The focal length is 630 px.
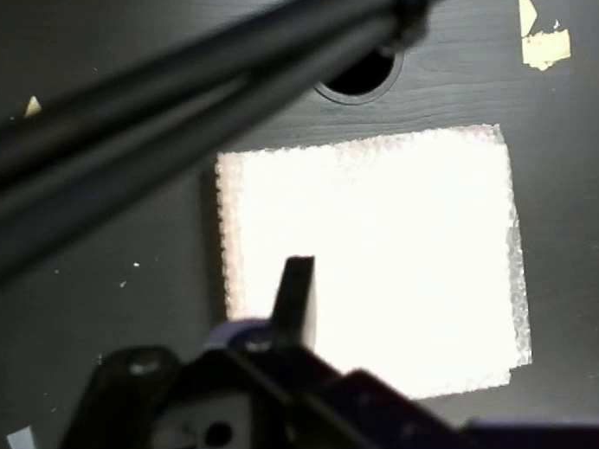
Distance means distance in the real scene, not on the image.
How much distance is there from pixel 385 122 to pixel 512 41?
138 mm

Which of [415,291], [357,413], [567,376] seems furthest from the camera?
[567,376]

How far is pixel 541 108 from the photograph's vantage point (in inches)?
21.50

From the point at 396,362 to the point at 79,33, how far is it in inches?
13.89

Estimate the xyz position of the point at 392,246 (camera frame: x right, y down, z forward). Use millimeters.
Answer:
(77, 18, 521)

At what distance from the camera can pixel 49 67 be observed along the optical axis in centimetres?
45.9

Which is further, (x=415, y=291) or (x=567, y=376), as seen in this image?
(x=567, y=376)

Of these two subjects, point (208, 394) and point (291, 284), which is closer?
point (208, 394)

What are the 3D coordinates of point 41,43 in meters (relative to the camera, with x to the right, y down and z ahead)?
(-0.176, -0.125, 0.457)

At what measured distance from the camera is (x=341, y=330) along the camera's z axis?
520 mm

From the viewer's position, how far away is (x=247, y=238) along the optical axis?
1.610 feet

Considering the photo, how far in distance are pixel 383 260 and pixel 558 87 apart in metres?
0.23

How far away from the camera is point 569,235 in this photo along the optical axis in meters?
0.57

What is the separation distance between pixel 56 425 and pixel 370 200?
285 millimetres

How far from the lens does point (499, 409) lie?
0.57 m

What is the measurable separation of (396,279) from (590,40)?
28.2cm

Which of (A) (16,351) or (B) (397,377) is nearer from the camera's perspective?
(A) (16,351)

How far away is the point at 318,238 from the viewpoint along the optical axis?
0.50m

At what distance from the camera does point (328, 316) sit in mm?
516

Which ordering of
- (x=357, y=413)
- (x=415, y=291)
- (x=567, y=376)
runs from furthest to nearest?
(x=567, y=376)
(x=415, y=291)
(x=357, y=413)

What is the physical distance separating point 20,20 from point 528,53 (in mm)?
399

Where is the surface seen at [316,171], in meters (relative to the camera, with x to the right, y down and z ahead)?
(0.014, -0.041, 0.496)

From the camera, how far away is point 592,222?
57.1 centimetres
